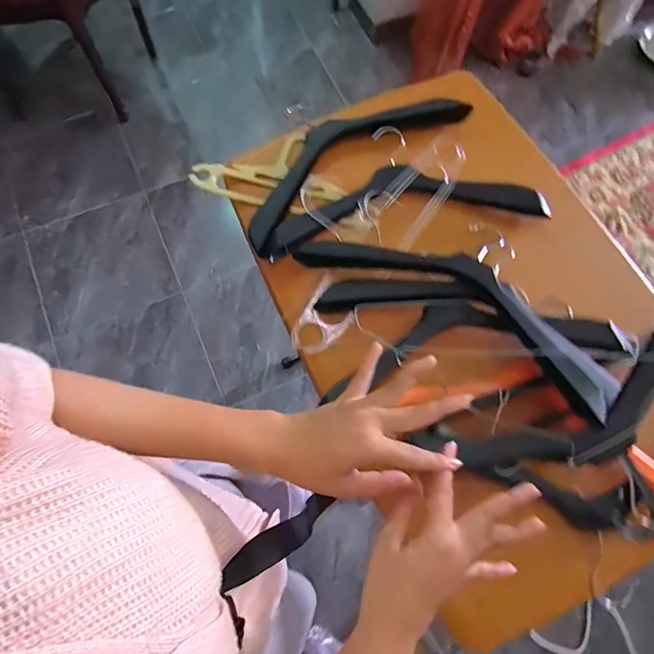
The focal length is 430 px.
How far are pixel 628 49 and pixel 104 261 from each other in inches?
95.45

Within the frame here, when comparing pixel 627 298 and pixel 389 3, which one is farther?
pixel 389 3

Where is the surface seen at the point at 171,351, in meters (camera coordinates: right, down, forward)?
(-0.480, 0.075, 1.338)

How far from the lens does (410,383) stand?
351mm

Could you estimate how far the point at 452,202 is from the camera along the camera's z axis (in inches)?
25.42

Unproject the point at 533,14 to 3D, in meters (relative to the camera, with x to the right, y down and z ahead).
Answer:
(0.787, -1.188, 1.650)

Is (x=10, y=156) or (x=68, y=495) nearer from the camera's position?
(x=68, y=495)

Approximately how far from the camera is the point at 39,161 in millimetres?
1449

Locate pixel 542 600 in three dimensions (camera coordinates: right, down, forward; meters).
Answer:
(0.249, 0.316, 0.501)

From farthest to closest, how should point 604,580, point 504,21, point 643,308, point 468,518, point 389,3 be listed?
1. point 389,3
2. point 504,21
3. point 643,308
4. point 604,580
5. point 468,518

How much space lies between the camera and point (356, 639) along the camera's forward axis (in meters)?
0.306

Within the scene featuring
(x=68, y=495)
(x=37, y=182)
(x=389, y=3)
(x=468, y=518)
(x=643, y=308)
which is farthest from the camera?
(x=389, y=3)

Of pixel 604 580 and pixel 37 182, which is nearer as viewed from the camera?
pixel 604 580

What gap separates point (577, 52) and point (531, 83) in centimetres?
31.8

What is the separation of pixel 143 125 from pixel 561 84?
1728mm

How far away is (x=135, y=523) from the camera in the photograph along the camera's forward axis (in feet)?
0.625

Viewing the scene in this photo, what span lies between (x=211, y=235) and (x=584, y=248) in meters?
1.153

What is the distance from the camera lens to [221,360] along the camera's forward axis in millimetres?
1323

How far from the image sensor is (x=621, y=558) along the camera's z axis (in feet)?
1.653

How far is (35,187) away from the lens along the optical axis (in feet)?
4.796

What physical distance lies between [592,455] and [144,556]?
475mm

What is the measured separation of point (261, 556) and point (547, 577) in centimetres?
38.7

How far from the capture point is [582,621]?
1.081 meters
